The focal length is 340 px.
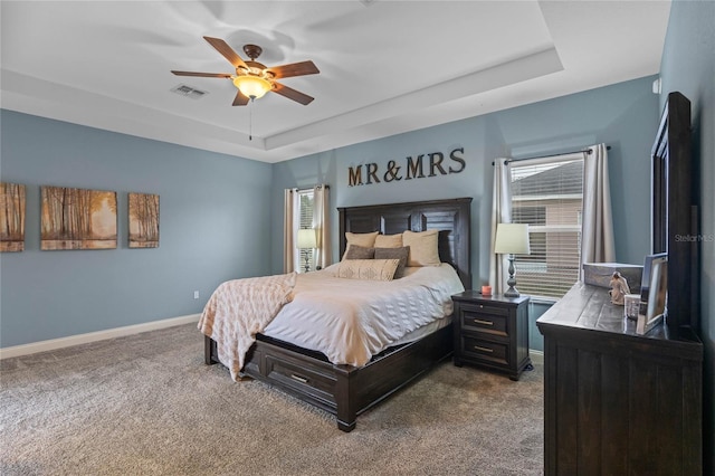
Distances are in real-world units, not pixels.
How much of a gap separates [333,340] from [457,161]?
2811mm

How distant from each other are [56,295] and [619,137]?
6.33 m

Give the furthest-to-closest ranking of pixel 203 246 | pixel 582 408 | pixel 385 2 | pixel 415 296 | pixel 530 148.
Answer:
pixel 203 246
pixel 530 148
pixel 415 296
pixel 385 2
pixel 582 408

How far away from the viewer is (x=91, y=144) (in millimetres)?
4324

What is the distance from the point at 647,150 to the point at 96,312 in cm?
633

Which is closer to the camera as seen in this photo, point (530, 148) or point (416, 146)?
point (530, 148)

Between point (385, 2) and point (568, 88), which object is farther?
point (568, 88)

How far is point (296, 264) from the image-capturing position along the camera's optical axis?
6.05 metres

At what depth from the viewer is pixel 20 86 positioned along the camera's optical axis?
131 inches

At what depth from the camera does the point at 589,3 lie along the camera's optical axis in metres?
2.09

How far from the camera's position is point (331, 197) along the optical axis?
555 centimetres

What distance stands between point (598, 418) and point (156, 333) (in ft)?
16.4

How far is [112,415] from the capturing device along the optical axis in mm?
2504

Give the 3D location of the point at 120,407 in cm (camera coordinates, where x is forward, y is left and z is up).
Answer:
(262, 183, -131)

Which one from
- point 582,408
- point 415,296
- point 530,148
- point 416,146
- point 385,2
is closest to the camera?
point 582,408

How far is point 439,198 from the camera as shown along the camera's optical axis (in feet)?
14.3

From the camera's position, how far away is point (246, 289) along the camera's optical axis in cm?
312

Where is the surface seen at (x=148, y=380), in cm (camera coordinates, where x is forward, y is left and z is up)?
(310, 191, -130)

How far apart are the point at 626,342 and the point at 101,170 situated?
216 inches

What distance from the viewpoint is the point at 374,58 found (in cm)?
310

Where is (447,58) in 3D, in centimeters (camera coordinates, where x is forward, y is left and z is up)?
(310, -82, 164)

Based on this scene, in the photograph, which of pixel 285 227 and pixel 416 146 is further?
pixel 285 227

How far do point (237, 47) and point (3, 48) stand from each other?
198 centimetres
